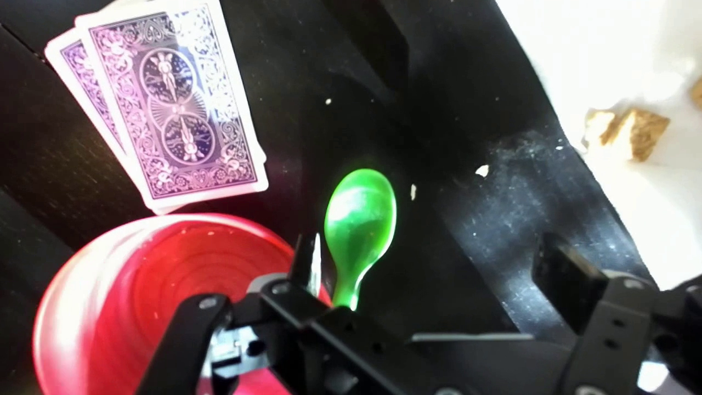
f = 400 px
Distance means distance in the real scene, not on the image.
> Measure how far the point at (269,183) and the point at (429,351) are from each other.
130 millimeters
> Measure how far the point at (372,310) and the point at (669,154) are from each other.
156 millimeters
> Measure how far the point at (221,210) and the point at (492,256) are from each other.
138 millimeters
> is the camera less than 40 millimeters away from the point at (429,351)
No
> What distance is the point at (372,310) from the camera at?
218 millimeters
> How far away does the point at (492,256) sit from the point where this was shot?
201 millimeters
